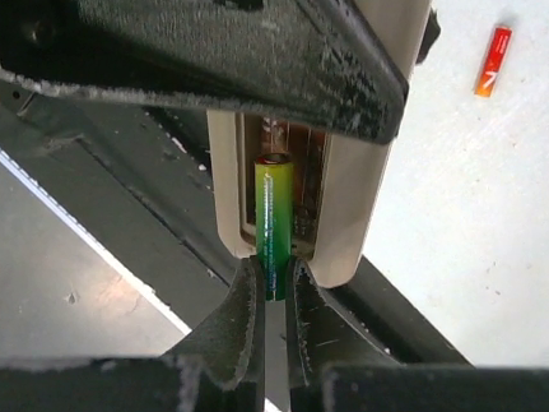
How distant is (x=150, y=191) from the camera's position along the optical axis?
405 millimetres

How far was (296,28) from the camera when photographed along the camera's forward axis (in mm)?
89

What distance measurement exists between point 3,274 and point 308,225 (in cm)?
41.6

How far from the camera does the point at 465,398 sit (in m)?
0.032

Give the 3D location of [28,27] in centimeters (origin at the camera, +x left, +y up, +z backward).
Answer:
(4.9, 3.5, -9.9)

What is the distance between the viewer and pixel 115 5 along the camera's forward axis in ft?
0.320

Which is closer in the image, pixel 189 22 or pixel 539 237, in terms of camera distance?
pixel 189 22

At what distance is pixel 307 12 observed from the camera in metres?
0.086

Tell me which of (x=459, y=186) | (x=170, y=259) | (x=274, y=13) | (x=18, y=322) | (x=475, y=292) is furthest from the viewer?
(x=18, y=322)

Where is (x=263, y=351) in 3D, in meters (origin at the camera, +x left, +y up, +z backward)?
(0.002, -0.023, -0.080)

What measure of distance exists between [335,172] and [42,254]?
1.302ft

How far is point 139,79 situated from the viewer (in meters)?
0.102

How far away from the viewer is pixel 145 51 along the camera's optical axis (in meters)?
0.102

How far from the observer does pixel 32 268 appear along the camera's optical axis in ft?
1.495

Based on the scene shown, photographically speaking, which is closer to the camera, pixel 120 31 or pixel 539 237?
pixel 120 31

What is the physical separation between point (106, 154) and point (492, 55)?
293mm

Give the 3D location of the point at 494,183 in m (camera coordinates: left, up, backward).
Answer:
(-0.156, 0.016, -0.350)

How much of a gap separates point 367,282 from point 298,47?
1.073 feet

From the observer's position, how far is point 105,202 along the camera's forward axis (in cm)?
41.6

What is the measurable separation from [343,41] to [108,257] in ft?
1.272

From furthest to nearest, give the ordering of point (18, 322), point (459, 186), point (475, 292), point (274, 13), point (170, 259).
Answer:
point (18, 322) → point (170, 259) → point (475, 292) → point (459, 186) → point (274, 13)

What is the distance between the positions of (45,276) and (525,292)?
16.09 inches
